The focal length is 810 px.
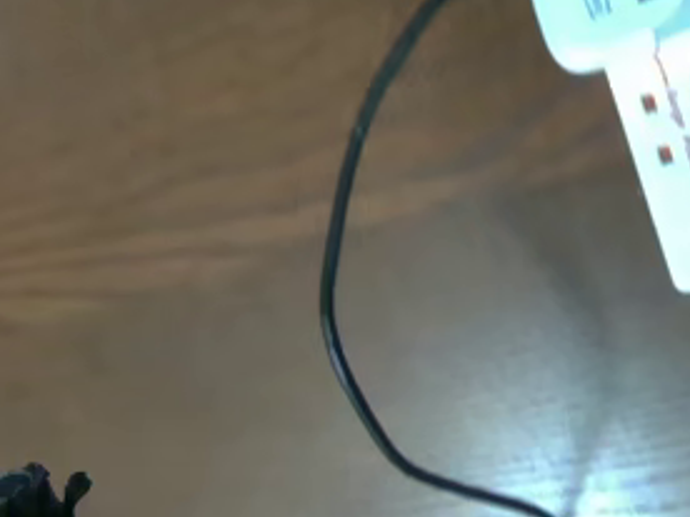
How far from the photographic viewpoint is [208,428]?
471 millimetres

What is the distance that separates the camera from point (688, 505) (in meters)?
0.362

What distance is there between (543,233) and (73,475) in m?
0.296

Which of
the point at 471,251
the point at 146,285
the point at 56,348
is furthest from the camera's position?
the point at 56,348

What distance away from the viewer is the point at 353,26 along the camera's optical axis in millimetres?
392

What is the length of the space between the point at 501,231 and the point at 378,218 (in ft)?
0.206

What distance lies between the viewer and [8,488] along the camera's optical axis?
3.67 inches

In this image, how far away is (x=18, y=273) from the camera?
1.678ft

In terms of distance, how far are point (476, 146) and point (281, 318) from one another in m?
0.141

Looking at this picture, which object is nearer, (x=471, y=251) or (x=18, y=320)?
(x=471, y=251)

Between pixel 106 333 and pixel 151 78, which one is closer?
pixel 151 78

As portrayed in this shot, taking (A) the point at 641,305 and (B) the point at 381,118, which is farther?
(B) the point at 381,118

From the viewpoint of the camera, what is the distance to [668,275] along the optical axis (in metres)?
0.348

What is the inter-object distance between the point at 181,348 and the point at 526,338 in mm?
197

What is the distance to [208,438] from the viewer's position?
47.2 cm

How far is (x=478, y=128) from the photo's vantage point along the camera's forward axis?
1.226 feet

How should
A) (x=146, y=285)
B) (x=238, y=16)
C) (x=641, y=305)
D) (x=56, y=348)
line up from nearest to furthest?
1. (x=641, y=305)
2. (x=238, y=16)
3. (x=146, y=285)
4. (x=56, y=348)

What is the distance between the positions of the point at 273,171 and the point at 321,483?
16.8 cm

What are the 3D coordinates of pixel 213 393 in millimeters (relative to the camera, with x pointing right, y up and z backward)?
(-70, -74, -465)

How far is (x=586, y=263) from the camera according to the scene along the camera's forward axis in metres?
0.363

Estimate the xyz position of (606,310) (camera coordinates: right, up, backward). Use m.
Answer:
(0.120, -0.024, -0.362)

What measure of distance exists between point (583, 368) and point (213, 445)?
215 millimetres

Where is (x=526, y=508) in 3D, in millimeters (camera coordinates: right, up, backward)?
(90, -122, -396)
